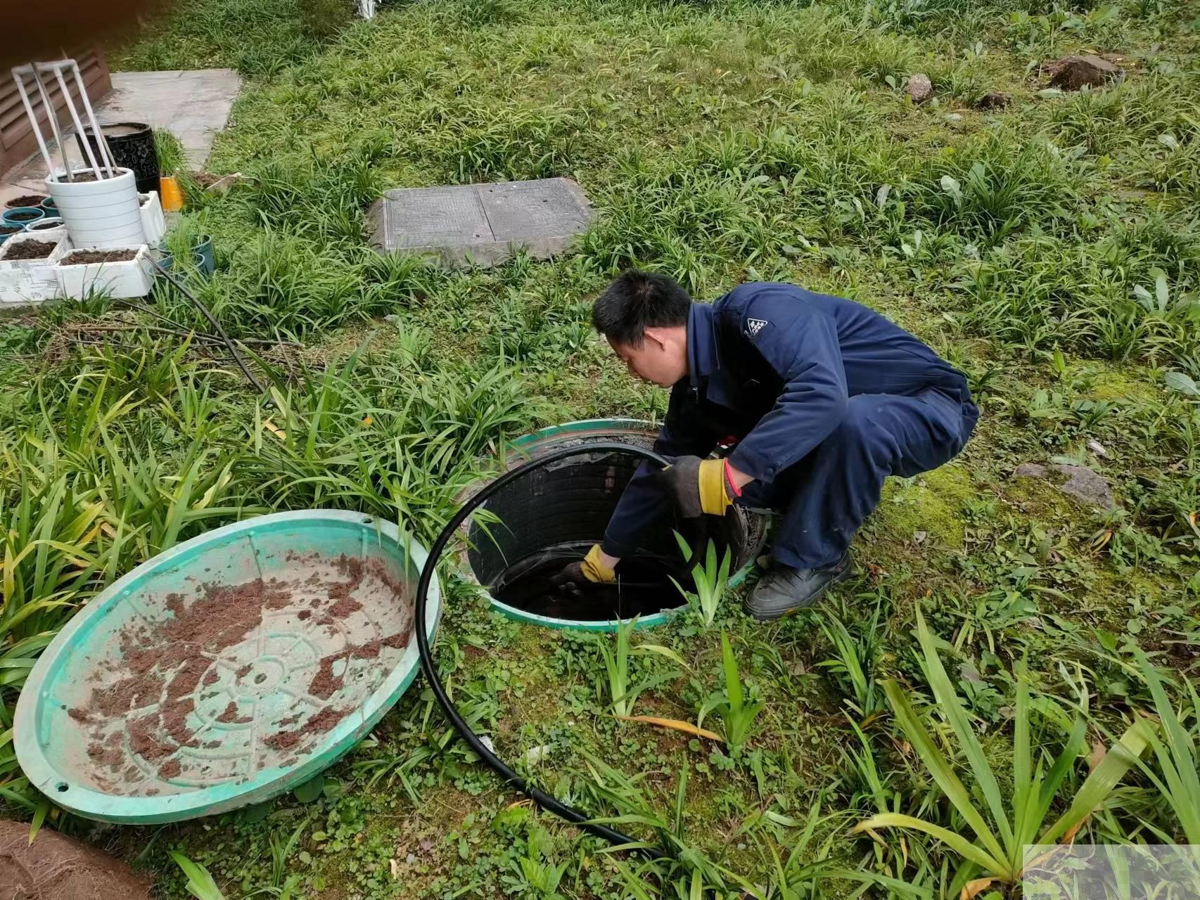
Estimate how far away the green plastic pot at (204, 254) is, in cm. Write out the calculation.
Edge pixels: (203, 237), (213, 274)
True span ≈ 20.3 cm
Span in pixels = √((213 - 203)² + (274 - 237)²) = 38 px
Focal length ≈ 760 px
Depth = focal length × true span / span in pixels = 760 × 20.3 / 38 = 406.0 cm
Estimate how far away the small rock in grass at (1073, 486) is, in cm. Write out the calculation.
Edge pixels: (1017, 467), (1115, 504)
True span ≈ 40.2 cm
Span in pixels = √((1115 - 1017)² + (504 - 467)²) = 105 px
Depth = focal length × true span / span in pixels = 760 × 40.2 / 105 = 291.0 cm
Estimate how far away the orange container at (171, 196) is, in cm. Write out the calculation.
Edge pixels: (168, 176), (173, 212)
True span ≈ 22.6 cm
Span in pixels = √((173 - 168)² + (212 - 176)²) = 36 px
Depth = focal length × true span / span in pixels = 760 × 22.6 / 36 = 477.1 cm
